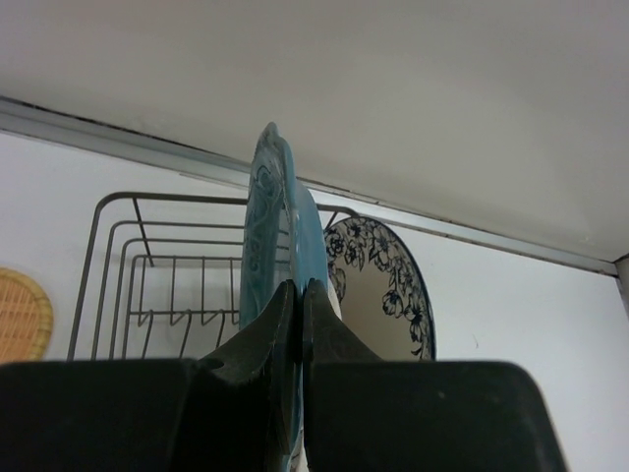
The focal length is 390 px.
How far apart are point (60, 262) and point (593, 434) in real space, point to point?
67.0cm
Guess how far point (593, 434) is from the lens.
49.8cm
Estimate how far from the lens point (60, 262) is.
39.4cm
Need to know the nearer one: point (150, 280) or point (303, 305).
point (303, 305)
please estimate depth for point (28, 17)
36.9cm
Find the distance between point (58, 92) and the camera.
44.4cm
Let me know the depth of point (384, 279).
31.2cm
